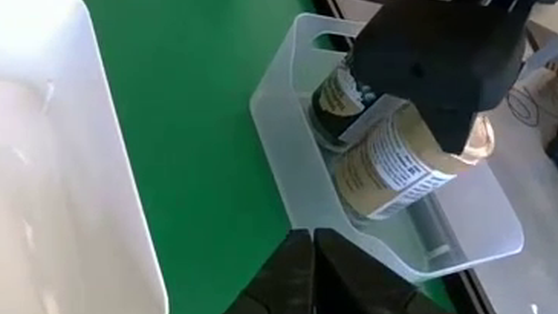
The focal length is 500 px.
> Work out which of the spot at pixel (35, 85) and the spot at pixel (266, 120) is closer to the camera.
the spot at pixel (35, 85)
> what is distance of the spot at pixel (124, 255) to the camera
roughly 8.6 inches
> How far back from the lens is the spot at pixel (428, 233)?
roughly 16.3 inches
> depth from camera for the spot at pixel (441, 100)
roughly 8.2 inches
> Estimate the camera's range to the spot at pixel (386, 11).
roughly 8.7 inches
> Estimate the true distance between the spot at pixel (441, 100) and the spot at pixel (266, 120).
roughly 7.0 inches
